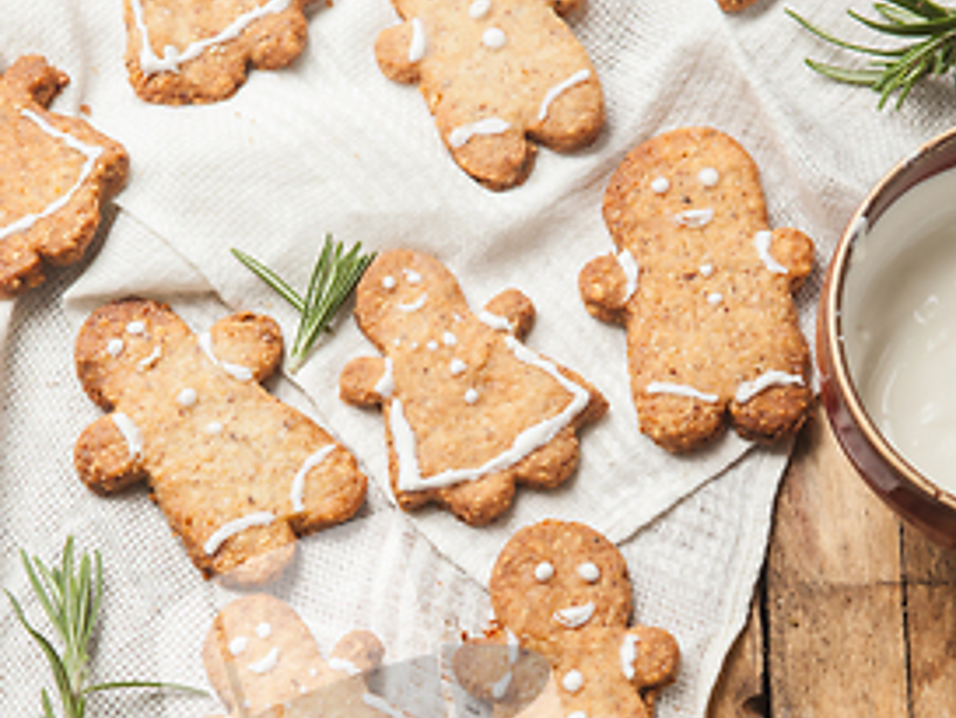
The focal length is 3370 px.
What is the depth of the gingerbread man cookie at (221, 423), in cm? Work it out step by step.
Edges: (76, 468), (361, 471)
Physical size ≈ 7.5 cm
Size in the image = sqrt((361 - 76)^2 + (471 - 468)^2) = 285 px
Distance = focal length * physical size / size in the image = 3370 * 7.5 / 285 = 88.7 cm
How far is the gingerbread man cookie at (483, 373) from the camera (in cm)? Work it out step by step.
Edges: (409, 250), (409, 509)
Physical size ≈ 6.9 cm
Size in the image = 509 - 250 = 259 px
Distance = focal length * physical size / size in the image = 3370 * 6.9 / 259 = 89.8 cm
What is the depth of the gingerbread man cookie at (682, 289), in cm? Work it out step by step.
Edges: (692, 127), (692, 449)
Physical size ≈ 8.5 cm
Size in the image = 449 - 127 = 322 px
Distance = focal length * physical size / size in the image = 3370 * 8.5 / 322 = 89.0 cm
